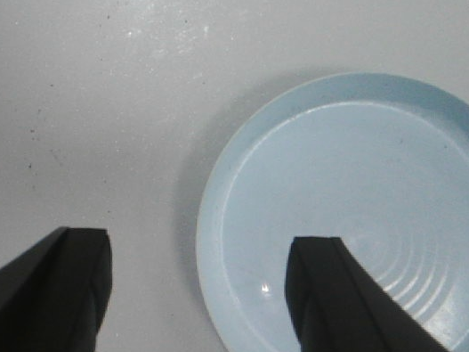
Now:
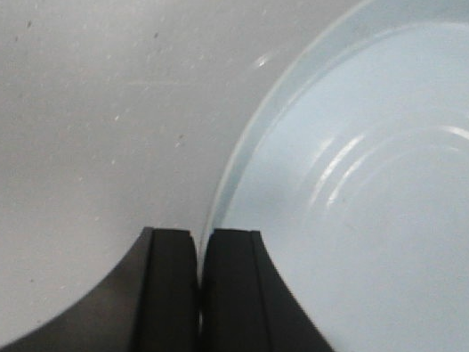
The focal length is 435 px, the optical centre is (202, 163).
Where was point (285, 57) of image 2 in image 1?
[273, 29]
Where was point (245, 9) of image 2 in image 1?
[245, 0]
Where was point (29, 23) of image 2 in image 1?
[109, 15]
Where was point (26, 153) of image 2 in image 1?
[103, 97]
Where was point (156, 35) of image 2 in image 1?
[188, 19]
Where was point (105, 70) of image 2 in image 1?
[156, 42]
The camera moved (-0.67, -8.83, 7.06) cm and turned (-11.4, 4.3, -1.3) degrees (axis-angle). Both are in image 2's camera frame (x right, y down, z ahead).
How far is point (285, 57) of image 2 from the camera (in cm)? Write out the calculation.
Match in image 1: (273, 29)
Lens distortion: small
Without the rotation = (273, 29) rotated by (11.4, -4.3, 1.3) degrees = (249, -70)
Parallax in y = -70 - 57 = -127 px
Pixels from centre = -70 - 163 = -233 px
Depth = (focal length * move down - pixels from centre * move ahead) / parallax = (435 * (-8.83) - (-233) * 7.06) / (-127) = (-3841.05 - (-1644.98)) / (-127) = -2196.07 / (-127) = 17.3 cm
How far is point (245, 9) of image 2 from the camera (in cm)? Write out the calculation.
Match in image 1: (245, 0)
Lens distortion: small
Without the rotation = (245, 0) rotated by (11.4, -4.3, 1.3) degrees = (220, -106)
Parallax in y = -106 - 9 = -115 px
Pixels from centre = -106 - 163 = -269 px
Depth = (focal length * move down - pixels from centre * move ahead) / parallax = (435 * (-8.83) - (-269) * 7.06) / (-115) = (-3841.05 - (-1899.14)) / (-115) = -1941.91 / (-115) = 16.9 cm
